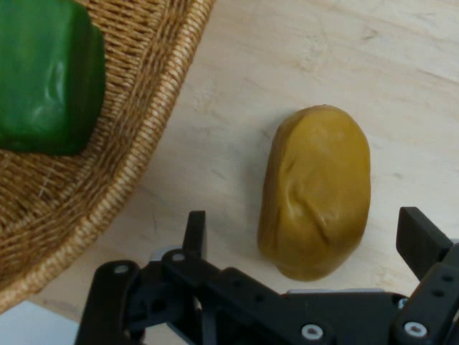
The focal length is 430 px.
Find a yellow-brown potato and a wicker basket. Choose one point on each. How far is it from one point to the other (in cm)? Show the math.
Yellow-brown potato: at (315, 190), depth: about 22.1 cm
Wicker basket: at (151, 108), depth: about 20.3 cm
Difference in the image plane: about 8.9 cm
Depth difference = 22.1 - 20.3 = 1.8 cm
Distance = sqrt(difference in the image plane^2 + depth difference^2) = sqrt(8.9^2 + 1.8^2) = 9.1 cm
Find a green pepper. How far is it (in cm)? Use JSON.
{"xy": [46, 75], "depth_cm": 21.4}
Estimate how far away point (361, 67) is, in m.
0.284
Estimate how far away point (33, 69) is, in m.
0.213
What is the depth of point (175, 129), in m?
0.281
